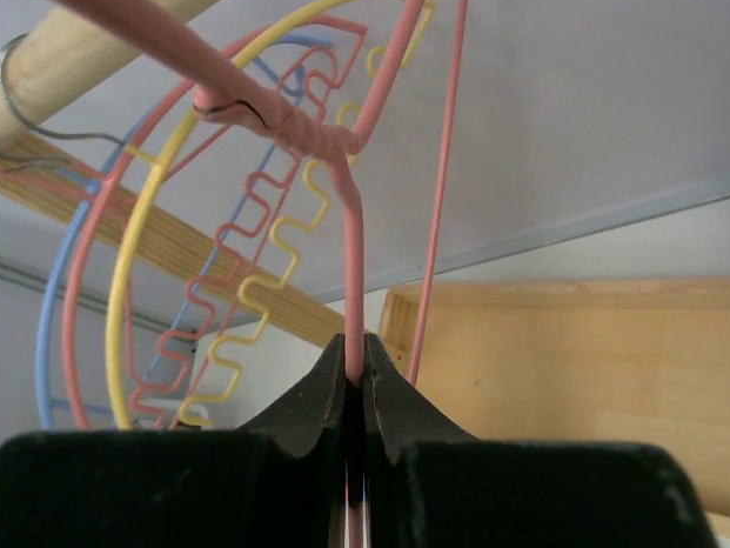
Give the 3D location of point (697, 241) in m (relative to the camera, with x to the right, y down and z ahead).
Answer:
(0.388, -0.038, 0.529)

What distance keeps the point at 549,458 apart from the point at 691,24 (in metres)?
0.50

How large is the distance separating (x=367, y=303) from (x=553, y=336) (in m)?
0.32

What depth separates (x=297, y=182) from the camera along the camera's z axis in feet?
1.97

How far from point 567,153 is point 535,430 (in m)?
0.33

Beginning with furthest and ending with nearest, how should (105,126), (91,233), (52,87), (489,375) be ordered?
(489,375) > (105,126) > (91,233) > (52,87)

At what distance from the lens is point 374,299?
78.6 cm

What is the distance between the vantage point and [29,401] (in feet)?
2.68

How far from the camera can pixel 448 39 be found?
0.41 m

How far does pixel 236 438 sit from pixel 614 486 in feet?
0.09

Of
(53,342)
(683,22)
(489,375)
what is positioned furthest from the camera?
(53,342)

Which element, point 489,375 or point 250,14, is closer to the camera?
point 250,14

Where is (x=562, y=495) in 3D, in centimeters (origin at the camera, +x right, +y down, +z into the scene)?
(1.3, 1.5, 3.0)

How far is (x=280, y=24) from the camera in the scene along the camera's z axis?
284mm

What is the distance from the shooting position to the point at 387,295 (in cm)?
70.2

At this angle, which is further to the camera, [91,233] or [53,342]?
[53,342]

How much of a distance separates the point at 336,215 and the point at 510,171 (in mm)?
245

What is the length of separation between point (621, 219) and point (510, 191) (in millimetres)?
151

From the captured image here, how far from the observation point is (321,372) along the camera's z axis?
0.352 feet

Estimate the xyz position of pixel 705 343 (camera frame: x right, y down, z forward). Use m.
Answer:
(0.361, 0.074, 0.478)

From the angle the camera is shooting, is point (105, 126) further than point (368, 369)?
Yes

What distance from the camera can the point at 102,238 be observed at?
361 millimetres

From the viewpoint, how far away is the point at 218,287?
0.43 meters
